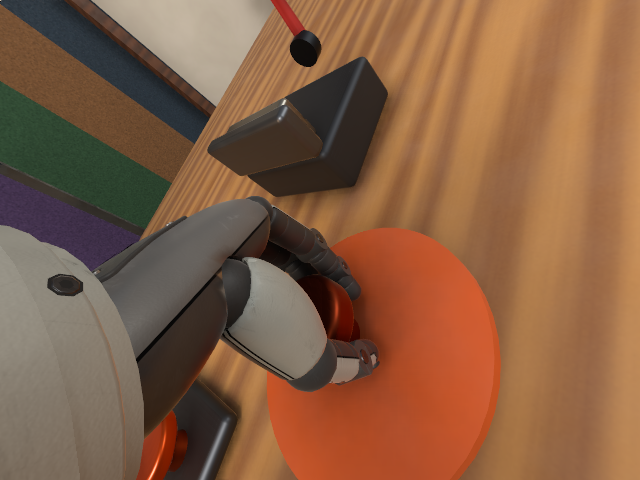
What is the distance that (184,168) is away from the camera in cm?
88.6

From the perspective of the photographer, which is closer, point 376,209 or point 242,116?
point 376,209

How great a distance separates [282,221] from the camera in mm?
126

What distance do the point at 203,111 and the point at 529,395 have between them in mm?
1701

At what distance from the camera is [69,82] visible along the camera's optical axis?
46.93 inches

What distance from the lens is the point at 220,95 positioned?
5.856 feet

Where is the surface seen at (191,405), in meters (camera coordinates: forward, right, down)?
(0.304, -0.132, 0.170)

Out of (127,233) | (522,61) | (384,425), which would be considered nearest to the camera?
(384,425)

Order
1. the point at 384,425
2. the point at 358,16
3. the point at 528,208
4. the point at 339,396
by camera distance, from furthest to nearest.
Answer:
the point at 358,16 → the point at 528,208 → the point at 339,396 → the point at 384,425

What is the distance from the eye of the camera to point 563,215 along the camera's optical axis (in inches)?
7.06

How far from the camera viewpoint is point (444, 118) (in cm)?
28.1

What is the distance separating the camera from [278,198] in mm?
422

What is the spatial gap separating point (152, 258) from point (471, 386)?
0.121 metres

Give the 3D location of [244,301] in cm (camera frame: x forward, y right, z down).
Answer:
(7.6, -1.9, 1.6)

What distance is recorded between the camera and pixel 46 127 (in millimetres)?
1148

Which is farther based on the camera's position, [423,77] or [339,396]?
[423,77]

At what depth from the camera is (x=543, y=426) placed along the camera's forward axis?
144 mm

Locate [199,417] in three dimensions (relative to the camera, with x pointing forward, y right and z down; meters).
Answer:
(0.287, -0.117, 0.173)

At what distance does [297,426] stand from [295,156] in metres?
0.224

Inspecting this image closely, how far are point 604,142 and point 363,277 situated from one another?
17.2 centimetres

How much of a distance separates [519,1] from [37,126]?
154.5cm

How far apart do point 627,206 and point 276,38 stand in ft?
3.187

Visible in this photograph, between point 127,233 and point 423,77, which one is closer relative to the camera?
point 423,77
